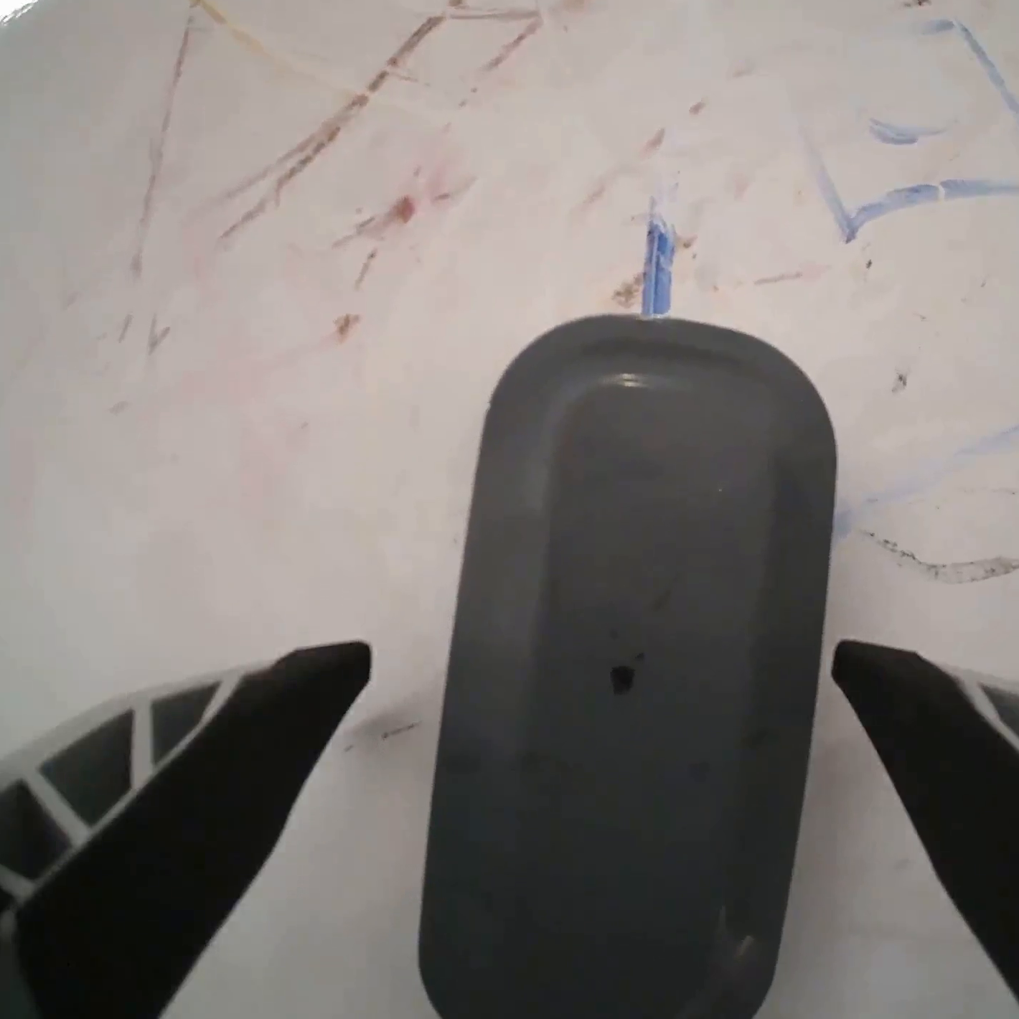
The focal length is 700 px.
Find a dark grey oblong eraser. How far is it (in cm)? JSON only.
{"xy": [623, 753], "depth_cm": 8.8}
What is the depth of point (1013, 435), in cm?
13.9
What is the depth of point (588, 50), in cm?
13.9
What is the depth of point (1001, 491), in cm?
13.7
